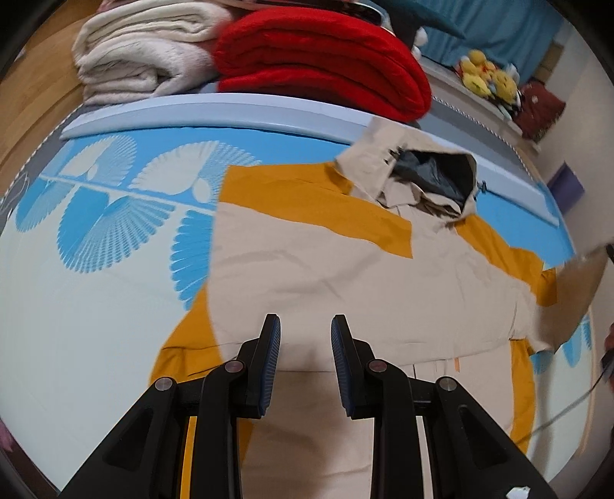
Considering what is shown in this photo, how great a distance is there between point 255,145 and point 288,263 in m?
0.258

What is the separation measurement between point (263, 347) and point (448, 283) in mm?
290

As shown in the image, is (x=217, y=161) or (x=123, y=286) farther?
(x=217, y=161)

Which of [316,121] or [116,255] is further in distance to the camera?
[316,121]

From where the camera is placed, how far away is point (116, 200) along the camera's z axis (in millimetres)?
288

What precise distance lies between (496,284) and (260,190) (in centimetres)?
40.5

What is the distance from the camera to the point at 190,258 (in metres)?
0.270

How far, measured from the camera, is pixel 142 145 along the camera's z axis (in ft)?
1.159

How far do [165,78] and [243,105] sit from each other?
26.8 centimetres

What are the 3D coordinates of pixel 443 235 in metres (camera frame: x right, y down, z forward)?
(0.219, -0.039, 0.330)

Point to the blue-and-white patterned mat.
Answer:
(96, 307)

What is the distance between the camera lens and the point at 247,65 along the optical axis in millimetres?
405

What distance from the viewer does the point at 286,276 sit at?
246mm

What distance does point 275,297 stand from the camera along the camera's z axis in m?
0.233

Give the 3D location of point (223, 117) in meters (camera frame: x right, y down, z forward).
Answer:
(-0.165, -0.287, 0.395)

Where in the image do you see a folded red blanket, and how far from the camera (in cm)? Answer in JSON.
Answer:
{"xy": [322, 61], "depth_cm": 39.1}

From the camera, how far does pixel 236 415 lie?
0.209ft

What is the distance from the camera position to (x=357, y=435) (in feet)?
0.593
